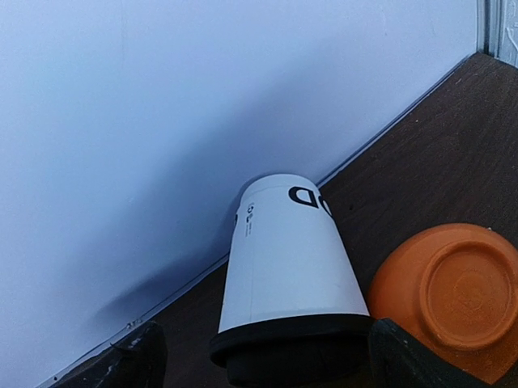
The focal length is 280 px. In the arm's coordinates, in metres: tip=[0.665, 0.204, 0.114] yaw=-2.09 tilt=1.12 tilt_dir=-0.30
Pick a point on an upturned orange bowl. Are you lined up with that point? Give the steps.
Upturned orange bowl: pixel (448, 295)
Going straight down, the gripper lands at: (271, 340)
Error right in the picture ≈ 0.077 m
Error up in the picture ≈ 0.011 m
Picture right, in the arm's axes = (cos(yaw), sin(yaw)) = (cos(-2.09), sin(-2.09)) = (-0.496, -0.868)
Picture up, in the arm's axes = (-sin(yaw), cos(yaw)) = (0.868, -0.496)
Move = error right × picture right + error up × picture up = 0.077 × (-0.496, -0.868) + 0.011 × (0.868, -0.496) = (-0.029, -0.072) m
New position = tip + move = (0.665, 0.204) + (-0.029, -0.072) = (0.636, 0.132) m
Length of the move = √((-0.029)² + (-0.072)²) = 0.078 m
Lined up (within 0.02 m)? 0.078 ≥ 0.02, so no
